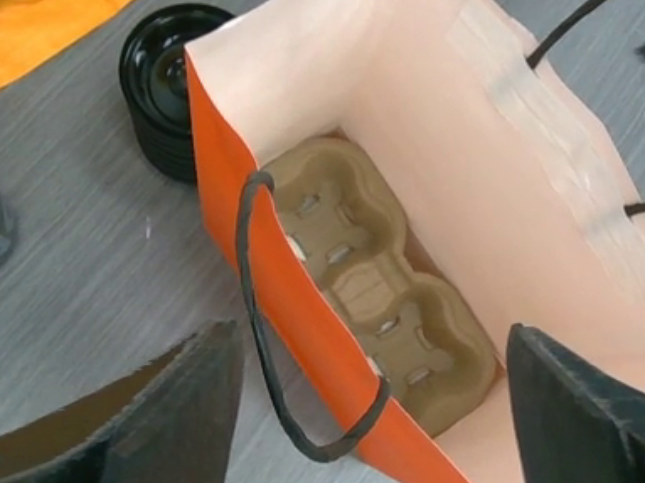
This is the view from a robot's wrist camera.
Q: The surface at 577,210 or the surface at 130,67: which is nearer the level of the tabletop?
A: the surface at 130,67
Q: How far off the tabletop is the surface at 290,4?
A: 25.5 centimeters
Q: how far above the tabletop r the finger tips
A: 33.8 centimeters
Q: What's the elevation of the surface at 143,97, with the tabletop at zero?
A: 9.0 centimeters
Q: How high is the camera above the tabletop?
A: 48.5 centimeters
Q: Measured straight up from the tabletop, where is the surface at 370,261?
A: 5.0 centimeters
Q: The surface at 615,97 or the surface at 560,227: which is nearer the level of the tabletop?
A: the surface at 615,97
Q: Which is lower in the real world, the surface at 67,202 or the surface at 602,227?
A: the surface at 67,202
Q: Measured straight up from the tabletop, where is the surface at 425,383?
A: 1.8 centimeters
